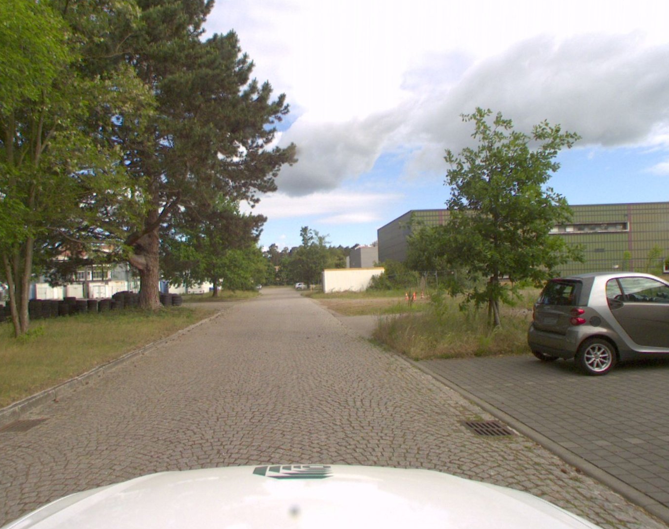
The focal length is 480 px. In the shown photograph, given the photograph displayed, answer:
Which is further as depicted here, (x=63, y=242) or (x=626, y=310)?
(x=63, y=242)

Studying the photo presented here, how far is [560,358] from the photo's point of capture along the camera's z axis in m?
8.76

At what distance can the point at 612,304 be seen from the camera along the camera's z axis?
7.86 m

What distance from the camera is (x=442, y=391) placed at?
23.2 ft

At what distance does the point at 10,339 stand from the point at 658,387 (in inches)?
533

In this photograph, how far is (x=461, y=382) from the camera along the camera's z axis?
7.56 meters

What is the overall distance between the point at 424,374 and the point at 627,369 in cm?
307

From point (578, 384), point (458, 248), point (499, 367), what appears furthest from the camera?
point (458, 248)

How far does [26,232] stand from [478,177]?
10481 millimetres

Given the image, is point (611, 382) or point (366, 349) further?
point (366, 349)

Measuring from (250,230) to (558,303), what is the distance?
23.0m

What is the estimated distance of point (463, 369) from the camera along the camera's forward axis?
8507mm

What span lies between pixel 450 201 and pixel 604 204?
63864mm

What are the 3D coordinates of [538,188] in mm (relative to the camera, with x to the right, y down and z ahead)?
(4847, -1782, 12170)

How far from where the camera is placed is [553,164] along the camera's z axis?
1247 centimetres

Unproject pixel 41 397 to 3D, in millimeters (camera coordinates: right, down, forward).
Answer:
(-4268, 1913, 6440)

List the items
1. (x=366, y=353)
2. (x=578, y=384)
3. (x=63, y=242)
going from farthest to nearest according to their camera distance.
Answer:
(x=63, y=242)
(x=366, y=353)
(x=578, y=384)

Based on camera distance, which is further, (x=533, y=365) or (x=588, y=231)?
(x=588, y=231)

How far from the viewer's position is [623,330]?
7.81 m

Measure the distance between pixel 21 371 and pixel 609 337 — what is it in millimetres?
9537

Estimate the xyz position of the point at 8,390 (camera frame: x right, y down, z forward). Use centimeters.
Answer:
(-469, 179, 631)

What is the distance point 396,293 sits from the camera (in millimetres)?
43258

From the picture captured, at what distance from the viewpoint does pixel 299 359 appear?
968 centimetres
